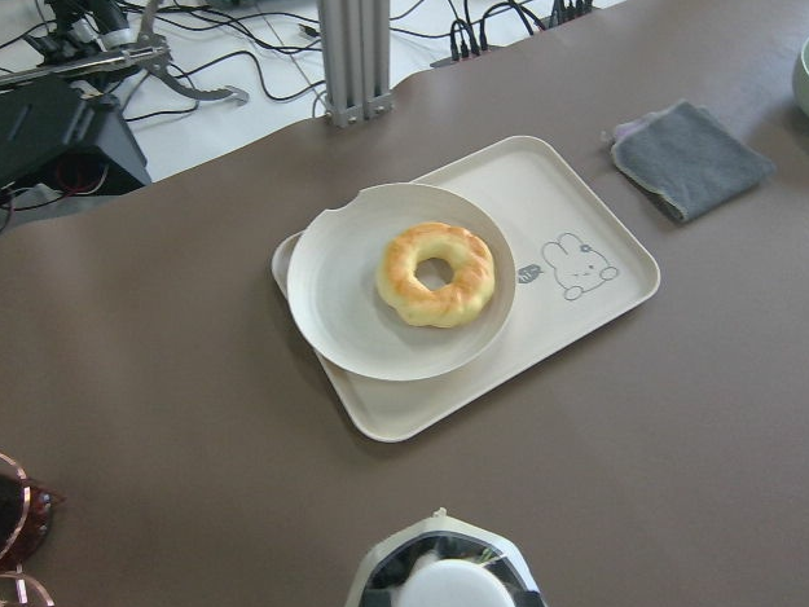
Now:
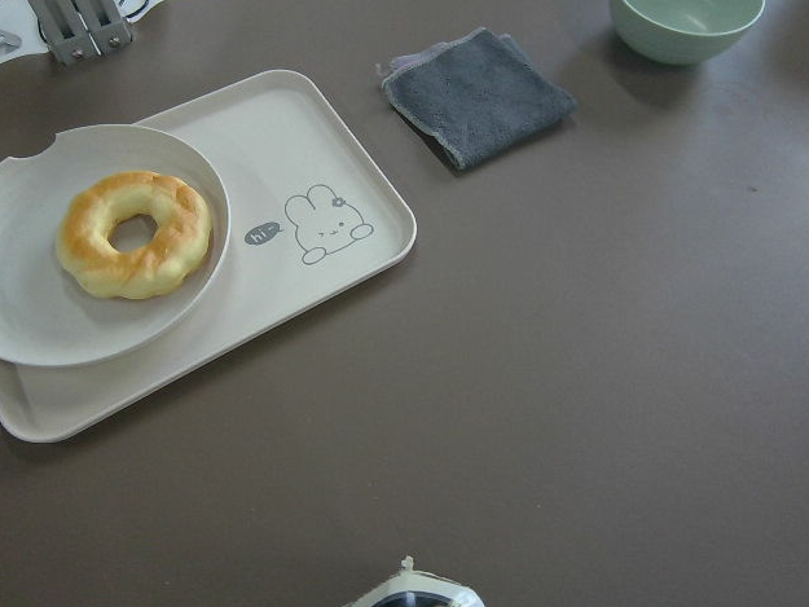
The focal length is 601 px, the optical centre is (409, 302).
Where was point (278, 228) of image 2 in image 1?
[540, 270]
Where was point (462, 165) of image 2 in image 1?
[685, 218]
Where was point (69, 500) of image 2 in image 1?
[416, 487]
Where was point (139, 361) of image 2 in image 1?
[450, 378]
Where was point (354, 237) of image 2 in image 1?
[603, 278]
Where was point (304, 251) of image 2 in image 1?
[565, 289]
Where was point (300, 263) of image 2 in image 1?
[563, 299]
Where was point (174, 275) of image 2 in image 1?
[476, 308]
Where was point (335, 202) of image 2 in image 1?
[583, 248]
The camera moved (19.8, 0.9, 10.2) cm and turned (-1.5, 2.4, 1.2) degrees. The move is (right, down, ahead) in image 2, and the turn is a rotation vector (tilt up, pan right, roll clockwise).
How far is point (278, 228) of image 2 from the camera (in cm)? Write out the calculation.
In image 1: (540, 270)
Lens distortion: small
Corrected for the turn = (540, 270) rotated by (1.5, -2.4, -1.2) degrees = (513, 252)
Shift in x = 513 - 278 = 235 px
Pixels from centre = 513 - 409 = 104 px
Depth = (focal length * move right - pixels from centre * move ahead) / shift = (601 * 19.8 - 104 * 10.2) / 235 = (11899.8 - 1060.8) / 235 = 10839 / 235 = 46.1 cm
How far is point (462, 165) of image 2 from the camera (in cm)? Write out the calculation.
In image 1: (685, 218)
Lens distortion: small
Corrected for the turn = (685, 218) rotated by (1.5, -2.4, -1.2) degrees = (654, 198)
Shift in x = 654 - 462 = 192 px
Pixels from centre = 654 - 409 = 245 px
Depth = (focal length * move right - pixels from centre * move ahead) / shift = (601 * 19.8 - 245 * 10.2) / 192 = (11899.8 - 2499) / 192 = 9400.8 / 192 = 49.0 cm
